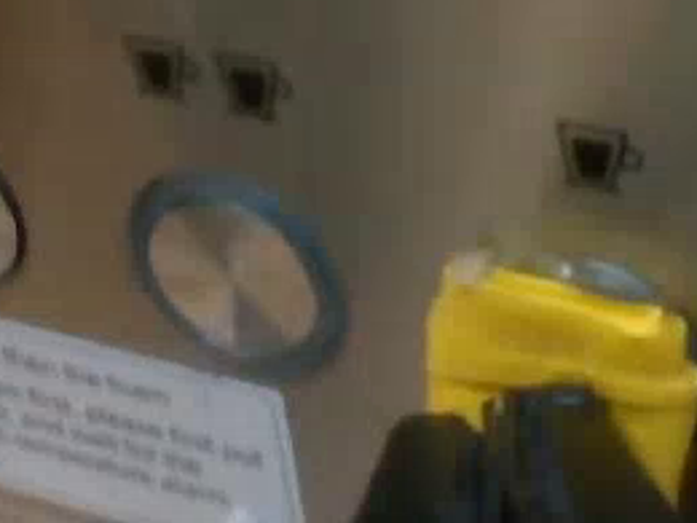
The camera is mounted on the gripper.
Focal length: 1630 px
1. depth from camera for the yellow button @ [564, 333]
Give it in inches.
5.0
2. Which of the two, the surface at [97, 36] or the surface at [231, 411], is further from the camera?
surface at [231, 411]
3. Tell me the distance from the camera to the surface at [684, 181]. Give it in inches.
4.7
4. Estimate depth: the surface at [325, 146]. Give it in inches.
5.1
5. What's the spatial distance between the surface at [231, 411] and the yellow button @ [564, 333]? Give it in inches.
1.6
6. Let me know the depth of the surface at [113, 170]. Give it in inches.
5.6
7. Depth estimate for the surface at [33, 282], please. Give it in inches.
6.0
